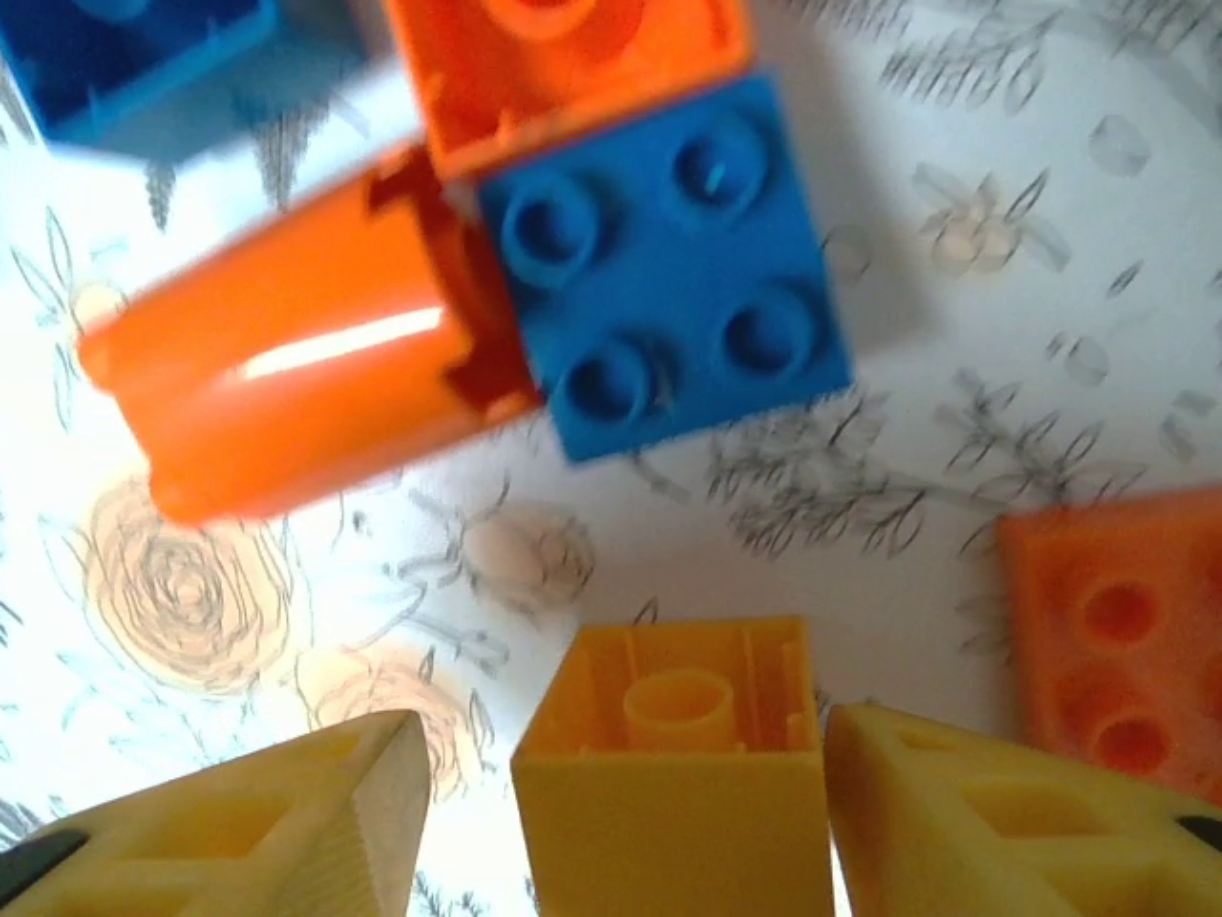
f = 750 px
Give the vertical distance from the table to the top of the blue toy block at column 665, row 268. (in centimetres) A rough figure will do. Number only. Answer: 2
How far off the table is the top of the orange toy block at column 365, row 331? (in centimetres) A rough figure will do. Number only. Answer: 3
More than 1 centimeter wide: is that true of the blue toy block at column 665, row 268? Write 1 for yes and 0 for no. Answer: 1
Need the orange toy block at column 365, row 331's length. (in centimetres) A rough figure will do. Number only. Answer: 4
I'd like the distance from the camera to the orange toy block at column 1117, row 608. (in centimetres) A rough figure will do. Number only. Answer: 8
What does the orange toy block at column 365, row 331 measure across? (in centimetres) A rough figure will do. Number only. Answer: 3
